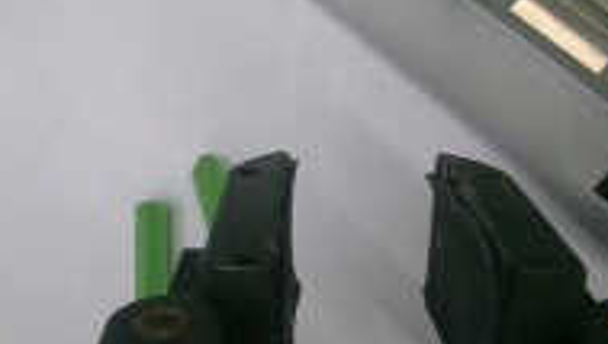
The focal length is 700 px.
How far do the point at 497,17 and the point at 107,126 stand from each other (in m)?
0.09

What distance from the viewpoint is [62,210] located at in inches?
6.03

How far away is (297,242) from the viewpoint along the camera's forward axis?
0.14 meters

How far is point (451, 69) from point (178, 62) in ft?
0.19

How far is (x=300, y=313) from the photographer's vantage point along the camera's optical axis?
0.14 metres

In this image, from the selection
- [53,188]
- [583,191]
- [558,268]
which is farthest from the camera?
[53,188]

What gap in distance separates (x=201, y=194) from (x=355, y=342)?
0.142 feet

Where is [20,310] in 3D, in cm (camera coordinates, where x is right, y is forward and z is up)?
(-6.1, 15.1, -3.0)

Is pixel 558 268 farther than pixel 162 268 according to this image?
No

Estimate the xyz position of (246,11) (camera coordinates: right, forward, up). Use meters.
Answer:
(-0.013, 0.154, 0.035)

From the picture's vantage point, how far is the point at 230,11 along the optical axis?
154 millimetres

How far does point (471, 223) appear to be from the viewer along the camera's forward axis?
0.08 meters

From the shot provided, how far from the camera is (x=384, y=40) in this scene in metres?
0.15

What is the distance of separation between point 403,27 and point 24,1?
0.09 meters

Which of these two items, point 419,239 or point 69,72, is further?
point 69,72

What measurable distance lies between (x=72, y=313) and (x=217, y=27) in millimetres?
69

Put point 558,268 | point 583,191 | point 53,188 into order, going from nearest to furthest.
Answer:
point 558,268, point 583,191, point 53,188

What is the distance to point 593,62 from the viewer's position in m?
0.13

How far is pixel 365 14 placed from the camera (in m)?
0.15

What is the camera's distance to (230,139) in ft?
0.49

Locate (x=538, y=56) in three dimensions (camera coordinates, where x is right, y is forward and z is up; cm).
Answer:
(4.6, 13.9, 2.3)
